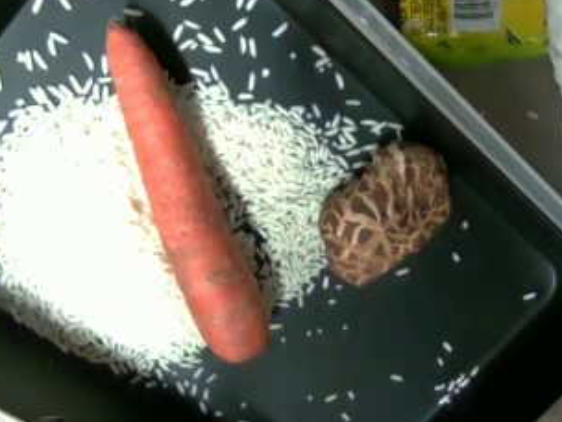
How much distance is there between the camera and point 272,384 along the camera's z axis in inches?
11.11

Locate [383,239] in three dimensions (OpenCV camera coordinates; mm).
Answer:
(42, 12, 237)

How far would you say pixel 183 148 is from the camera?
0.741 feet

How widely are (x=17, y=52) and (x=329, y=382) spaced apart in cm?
18.9

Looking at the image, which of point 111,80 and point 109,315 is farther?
point 109,315

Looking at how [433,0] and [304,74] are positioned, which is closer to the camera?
[433,0]

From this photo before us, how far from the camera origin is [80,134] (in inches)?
9.55

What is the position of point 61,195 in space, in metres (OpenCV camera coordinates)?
(-0.084, -0.006, 0.250)

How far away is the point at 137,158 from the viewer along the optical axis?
0.751ft

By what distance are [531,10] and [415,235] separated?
0.10 meters

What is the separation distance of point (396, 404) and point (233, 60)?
0.18 m

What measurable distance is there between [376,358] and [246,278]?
0.273 feet

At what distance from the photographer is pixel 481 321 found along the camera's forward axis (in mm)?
279

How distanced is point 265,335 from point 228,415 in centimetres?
6.1

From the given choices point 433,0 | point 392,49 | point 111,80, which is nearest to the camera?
point 392,49

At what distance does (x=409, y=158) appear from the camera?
0.767ft

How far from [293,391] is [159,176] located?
0.12 meters

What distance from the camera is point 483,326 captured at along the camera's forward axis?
0.919 ft

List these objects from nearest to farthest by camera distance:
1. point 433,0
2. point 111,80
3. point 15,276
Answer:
point 433,0 < point 111,80 < point 15,276

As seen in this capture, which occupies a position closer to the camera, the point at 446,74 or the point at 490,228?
the point at 446,74

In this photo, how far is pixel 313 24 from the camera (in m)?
0.23

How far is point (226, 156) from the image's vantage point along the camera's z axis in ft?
0.81

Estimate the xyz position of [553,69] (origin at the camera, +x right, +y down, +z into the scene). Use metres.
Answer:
(0.110, -0.057, 0.232)
